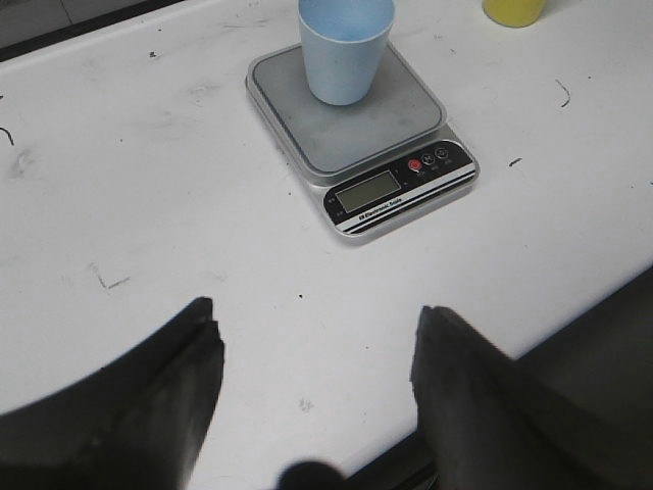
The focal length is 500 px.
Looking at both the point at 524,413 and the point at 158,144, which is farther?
the point at 158,144

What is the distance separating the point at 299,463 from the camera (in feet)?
1.11

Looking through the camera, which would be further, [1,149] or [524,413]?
[1,149]

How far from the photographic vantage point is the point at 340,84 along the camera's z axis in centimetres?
41.1

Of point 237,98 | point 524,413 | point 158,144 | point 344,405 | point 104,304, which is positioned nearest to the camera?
point 524,413

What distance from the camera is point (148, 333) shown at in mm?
377

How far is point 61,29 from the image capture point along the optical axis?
521 millimetres

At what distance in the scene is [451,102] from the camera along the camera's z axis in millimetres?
503

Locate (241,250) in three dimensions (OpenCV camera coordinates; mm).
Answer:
(-71, 23, 414)

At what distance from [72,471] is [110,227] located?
1.283 feet

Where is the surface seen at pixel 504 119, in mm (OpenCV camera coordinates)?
(174, -101, 495)

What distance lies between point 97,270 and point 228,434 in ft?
0.55

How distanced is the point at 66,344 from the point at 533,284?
36.4 cm

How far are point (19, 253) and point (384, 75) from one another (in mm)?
345

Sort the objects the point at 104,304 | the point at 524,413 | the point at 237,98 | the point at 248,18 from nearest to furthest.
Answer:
the point at 524,413 → the point at 104,304 → the point at 237,98 → the point at 248,18

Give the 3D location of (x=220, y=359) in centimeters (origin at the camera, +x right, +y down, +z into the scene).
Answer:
(-2.5, 3.3, 11.9)

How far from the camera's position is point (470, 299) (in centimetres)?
40.2

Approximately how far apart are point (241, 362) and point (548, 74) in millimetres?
423

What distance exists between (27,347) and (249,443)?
0.18m

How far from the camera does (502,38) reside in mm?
550

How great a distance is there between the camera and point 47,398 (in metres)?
0.07

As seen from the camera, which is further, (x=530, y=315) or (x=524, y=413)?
(x=530, y=315)

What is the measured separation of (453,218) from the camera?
43.8 cm
